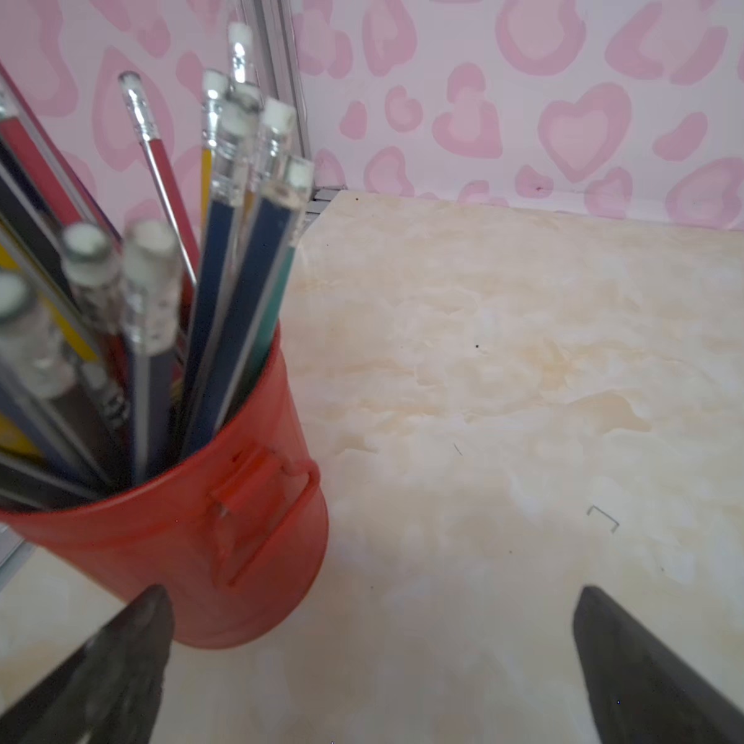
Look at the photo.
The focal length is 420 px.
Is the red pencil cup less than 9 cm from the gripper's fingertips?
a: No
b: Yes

b

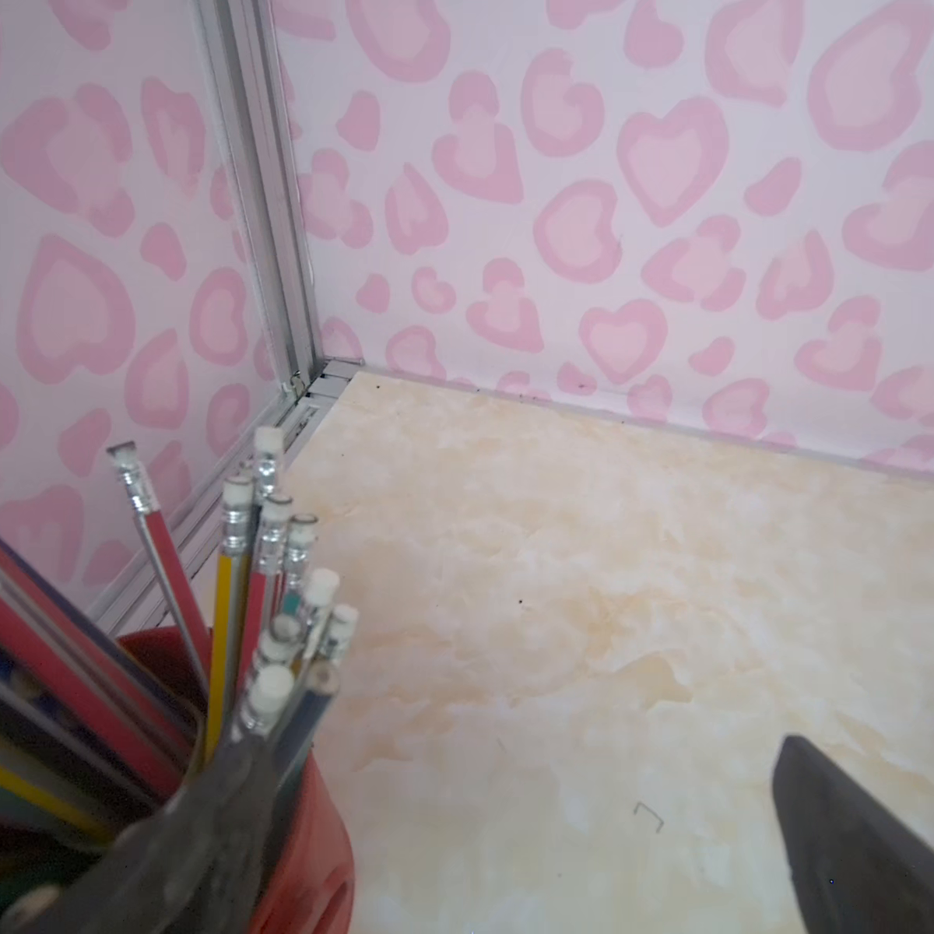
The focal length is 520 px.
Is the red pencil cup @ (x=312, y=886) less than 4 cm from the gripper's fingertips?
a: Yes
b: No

b

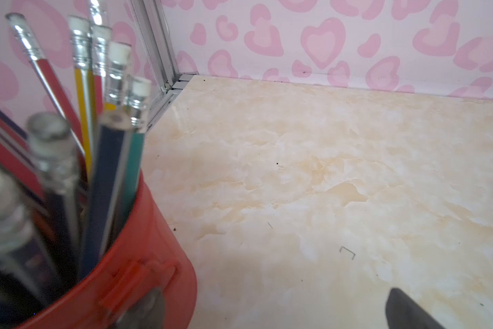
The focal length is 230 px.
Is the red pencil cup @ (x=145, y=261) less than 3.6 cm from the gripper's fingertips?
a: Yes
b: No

b

